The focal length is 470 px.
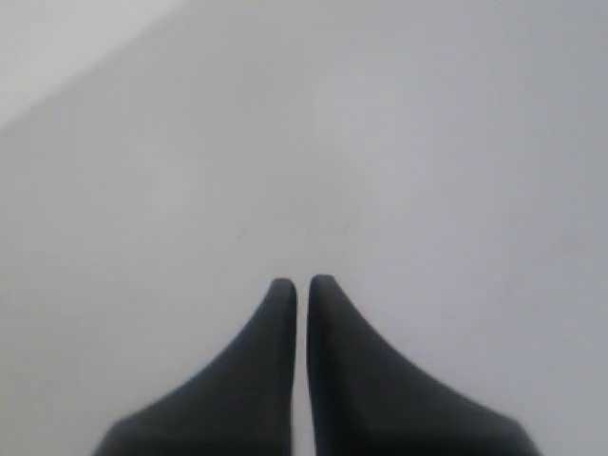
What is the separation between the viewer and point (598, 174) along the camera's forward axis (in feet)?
1.217

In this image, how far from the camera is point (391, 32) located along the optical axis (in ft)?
1.430

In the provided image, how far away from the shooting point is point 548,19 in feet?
1.352

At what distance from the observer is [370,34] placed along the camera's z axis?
1.442 feet

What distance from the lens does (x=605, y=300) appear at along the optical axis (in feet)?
1.142
